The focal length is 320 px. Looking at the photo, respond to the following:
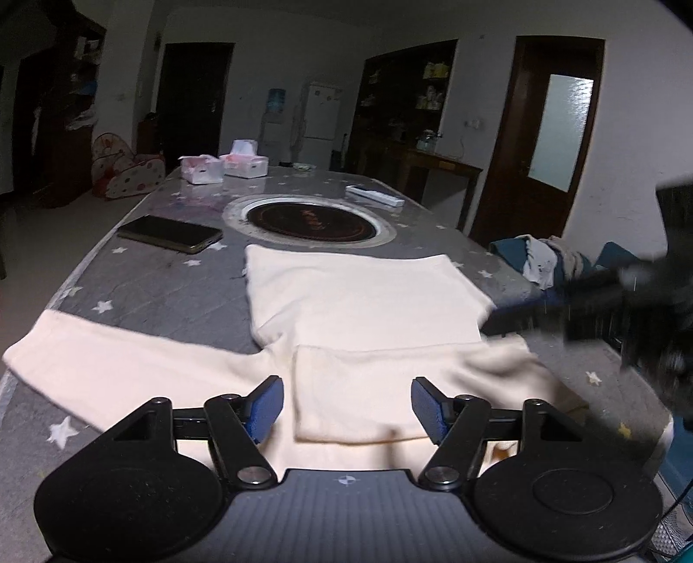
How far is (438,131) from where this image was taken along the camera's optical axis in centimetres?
280.1

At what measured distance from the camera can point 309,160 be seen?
4345 millimetres

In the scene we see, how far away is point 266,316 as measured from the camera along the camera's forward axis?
269 mm

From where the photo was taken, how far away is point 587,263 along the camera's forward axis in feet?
4.478

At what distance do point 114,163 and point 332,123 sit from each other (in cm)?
302.5

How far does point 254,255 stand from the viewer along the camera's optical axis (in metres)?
0.359

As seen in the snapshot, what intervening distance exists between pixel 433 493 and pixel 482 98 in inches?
120.75

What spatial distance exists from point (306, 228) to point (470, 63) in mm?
2983

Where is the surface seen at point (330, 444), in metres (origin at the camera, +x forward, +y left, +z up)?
(0.178, 0.011, -0.083)

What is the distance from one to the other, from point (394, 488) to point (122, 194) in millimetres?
3589

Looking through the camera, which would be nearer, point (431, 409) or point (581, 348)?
point (431, 409)

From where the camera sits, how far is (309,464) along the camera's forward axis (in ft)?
0.536

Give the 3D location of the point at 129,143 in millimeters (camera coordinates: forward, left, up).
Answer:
(2891, 2674, 1964)

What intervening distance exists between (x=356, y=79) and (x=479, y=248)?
16.180 feet

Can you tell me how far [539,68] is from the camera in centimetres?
174.4

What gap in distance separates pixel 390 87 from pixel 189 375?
4627 mm

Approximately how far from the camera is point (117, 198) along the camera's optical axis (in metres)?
2.554

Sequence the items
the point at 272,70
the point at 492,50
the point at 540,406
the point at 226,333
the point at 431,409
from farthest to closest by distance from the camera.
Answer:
the point at 272,70 > the point at 492,50 > the point at 226,333 > the point at 431,409 > the point at 540,406

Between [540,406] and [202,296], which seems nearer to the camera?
[540,406]

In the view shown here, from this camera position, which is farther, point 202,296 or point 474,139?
point 474,139

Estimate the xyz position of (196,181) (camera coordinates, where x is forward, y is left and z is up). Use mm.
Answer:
(680, 369, 298)

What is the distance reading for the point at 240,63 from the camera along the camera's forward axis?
3517mm

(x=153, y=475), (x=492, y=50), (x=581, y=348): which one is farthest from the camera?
(x=492, y=50)
